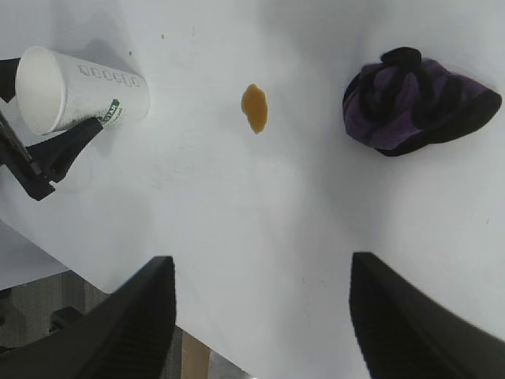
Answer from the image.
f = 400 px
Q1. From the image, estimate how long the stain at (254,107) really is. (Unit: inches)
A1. 1.8 in

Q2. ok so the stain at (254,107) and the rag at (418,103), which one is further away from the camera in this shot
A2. the stain

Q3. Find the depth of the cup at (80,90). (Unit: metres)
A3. 0.363 m

